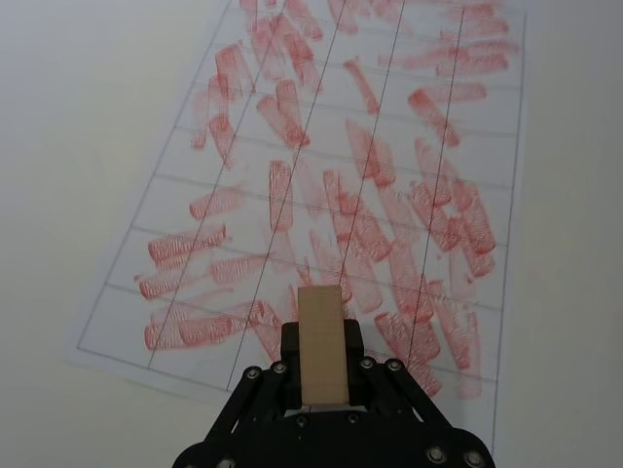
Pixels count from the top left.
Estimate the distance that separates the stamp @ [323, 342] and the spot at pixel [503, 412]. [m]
0.089 meters.
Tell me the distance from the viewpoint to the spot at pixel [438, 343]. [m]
0.178 meters.
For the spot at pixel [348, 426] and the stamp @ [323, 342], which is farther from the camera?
The stamp @ [323, 342].
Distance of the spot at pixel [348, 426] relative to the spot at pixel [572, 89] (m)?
0.231 meters.
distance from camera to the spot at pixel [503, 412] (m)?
0.167 meters.
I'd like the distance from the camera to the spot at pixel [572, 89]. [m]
0.223 meters.
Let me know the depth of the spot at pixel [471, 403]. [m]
0.169 meters.
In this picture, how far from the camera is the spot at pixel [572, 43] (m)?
0.235 meters.
